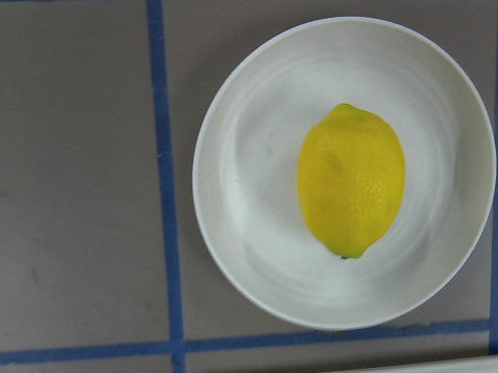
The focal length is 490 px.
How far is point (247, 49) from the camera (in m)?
0.32
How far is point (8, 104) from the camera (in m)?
0.31
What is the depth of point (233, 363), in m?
0.35
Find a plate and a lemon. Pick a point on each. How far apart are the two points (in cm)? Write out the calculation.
Plate: pixel (377, 66), depth: about 32.0 cm
Lemon: pixel (351, 158), depth: about 27.0 cm
Gap across the image: about 7.3 cm
Depth gap = 32.0 - 27.0 = 5.0 cm
Total distance = sqrt(gap across the image^2 + depth gap^2) = sqrt(7.3^2 + 5.0^2) = 8.8 cm
